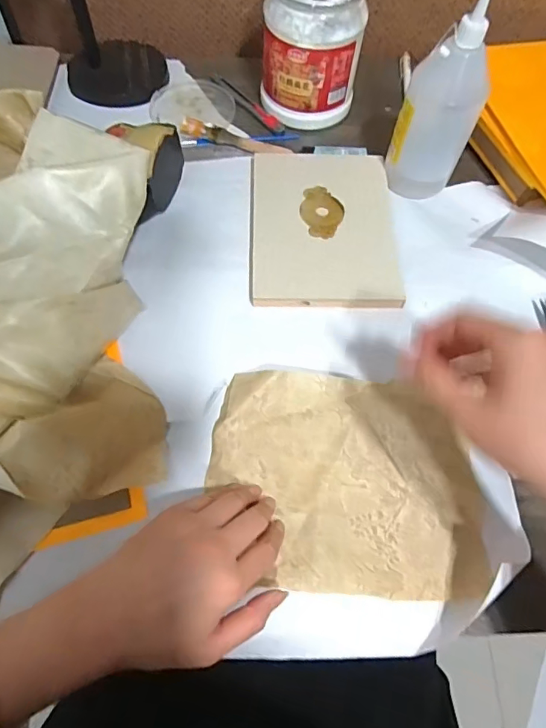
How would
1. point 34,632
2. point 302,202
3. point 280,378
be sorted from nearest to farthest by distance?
point 34,632
point 280,378
point 302,202

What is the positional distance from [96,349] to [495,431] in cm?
32.1

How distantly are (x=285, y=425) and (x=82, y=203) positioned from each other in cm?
26.0

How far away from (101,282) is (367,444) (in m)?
0.274

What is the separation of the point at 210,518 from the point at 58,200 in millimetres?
293

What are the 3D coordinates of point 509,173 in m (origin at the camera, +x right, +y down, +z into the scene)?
(0.272, -0.219, 0.546)

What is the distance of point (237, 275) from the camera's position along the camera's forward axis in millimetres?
494

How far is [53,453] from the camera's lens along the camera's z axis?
0.344 meters

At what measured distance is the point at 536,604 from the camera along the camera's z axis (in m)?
0.359

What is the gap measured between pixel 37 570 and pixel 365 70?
2.345 ft

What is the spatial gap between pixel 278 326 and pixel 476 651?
0.914m

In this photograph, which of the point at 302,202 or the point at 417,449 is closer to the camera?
the point at 417,449

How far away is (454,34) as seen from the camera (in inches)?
16.67

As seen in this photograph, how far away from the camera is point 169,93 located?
606 millimetres

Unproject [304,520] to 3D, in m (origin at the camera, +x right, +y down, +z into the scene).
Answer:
(0.026, 0.128, 0.388)

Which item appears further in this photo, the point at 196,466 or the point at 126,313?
the point at 126,313

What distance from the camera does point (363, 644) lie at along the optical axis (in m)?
0.350

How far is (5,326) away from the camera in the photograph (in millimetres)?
366

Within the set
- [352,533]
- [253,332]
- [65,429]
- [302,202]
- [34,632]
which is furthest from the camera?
[302,202]

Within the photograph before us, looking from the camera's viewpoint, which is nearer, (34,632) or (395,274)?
(34,632)

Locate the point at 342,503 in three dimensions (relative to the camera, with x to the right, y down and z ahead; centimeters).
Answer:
(5.8, 11.6, 39.5)

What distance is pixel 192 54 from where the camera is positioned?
2.260 feet

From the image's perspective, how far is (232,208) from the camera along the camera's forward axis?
0.532m
